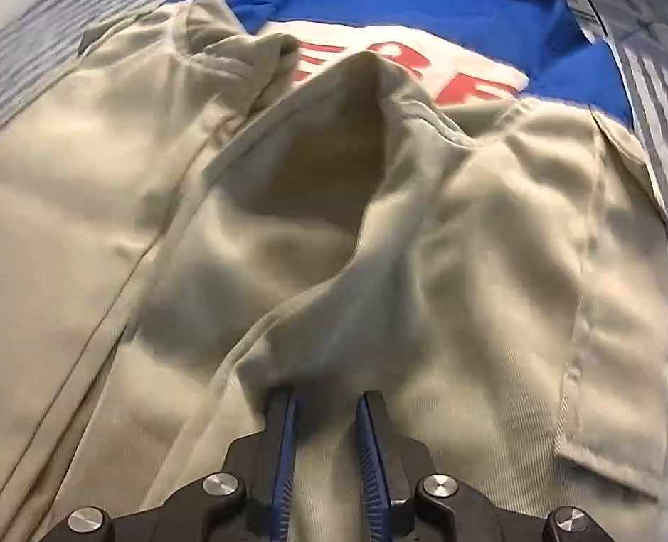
Prompt: Estimate how far from the lens pixel (442, 24) is.
A) 430 mm B) 1106 mm C) 268 mm D) 690 mm
Response: C

Prompt: the depth at pixel (158, 160)?
A) 245 mm B) 150 mm
Response: B

Prompt: Range to pixel (108, 488)?
A) 60 mm B) 139 mm C) 91 mm
Response: C

